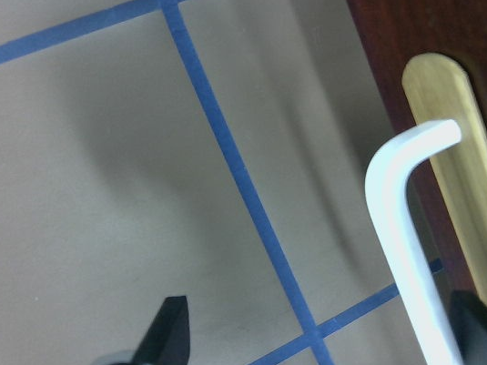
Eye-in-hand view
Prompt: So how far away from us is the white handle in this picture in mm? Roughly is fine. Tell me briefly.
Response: Roughly 134 millimeters from the viewpoint.

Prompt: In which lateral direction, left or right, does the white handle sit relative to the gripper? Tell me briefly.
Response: Right!

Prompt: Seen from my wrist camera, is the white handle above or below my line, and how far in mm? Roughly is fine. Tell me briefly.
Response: Should be 56 millimeters up.

